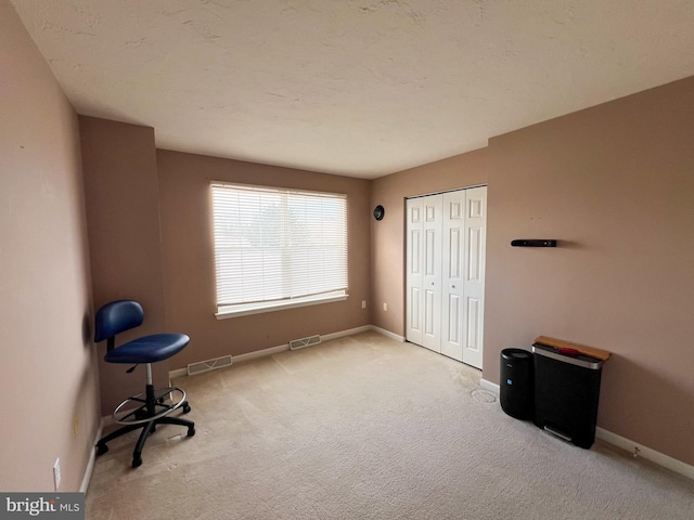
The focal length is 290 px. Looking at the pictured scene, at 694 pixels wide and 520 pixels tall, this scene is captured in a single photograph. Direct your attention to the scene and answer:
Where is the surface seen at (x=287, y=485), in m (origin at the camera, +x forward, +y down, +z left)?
(1.80, 1.40, 0.37)

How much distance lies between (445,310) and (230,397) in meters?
2.61

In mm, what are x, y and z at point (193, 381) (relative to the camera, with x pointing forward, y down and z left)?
(3123, 1311, 1649)

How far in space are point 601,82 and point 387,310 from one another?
135 inches

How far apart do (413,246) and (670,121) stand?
2.56 m

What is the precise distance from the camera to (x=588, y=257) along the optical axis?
2211 mm

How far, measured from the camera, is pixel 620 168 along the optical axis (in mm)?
2035

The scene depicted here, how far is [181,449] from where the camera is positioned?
211cm

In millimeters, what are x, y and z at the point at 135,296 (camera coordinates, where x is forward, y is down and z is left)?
(2467, 308, 1800)

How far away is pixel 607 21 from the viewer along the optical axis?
129 centimetres

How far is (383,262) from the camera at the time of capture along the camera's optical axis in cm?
454

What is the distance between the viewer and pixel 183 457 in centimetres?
203

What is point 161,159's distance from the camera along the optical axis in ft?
10.0

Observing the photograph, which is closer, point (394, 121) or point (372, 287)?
point (394, 121)

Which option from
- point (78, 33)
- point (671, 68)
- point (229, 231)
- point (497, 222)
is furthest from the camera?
point (229, 231)

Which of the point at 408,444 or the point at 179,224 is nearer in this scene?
the point at 408,444

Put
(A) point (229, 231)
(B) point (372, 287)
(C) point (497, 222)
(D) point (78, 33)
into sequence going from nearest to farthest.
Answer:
(D) point (78, 33) → (C) point (497, 222) → (A) point (229, 231) → (B) point (372, 287)

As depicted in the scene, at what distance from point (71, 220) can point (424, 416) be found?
2997 millimetres

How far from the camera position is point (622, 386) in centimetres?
208

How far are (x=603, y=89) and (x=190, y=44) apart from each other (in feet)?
8.16

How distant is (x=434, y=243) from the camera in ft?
12.3

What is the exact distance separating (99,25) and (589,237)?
3.21 m

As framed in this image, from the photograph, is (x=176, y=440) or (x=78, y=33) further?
(x=176, y=440)
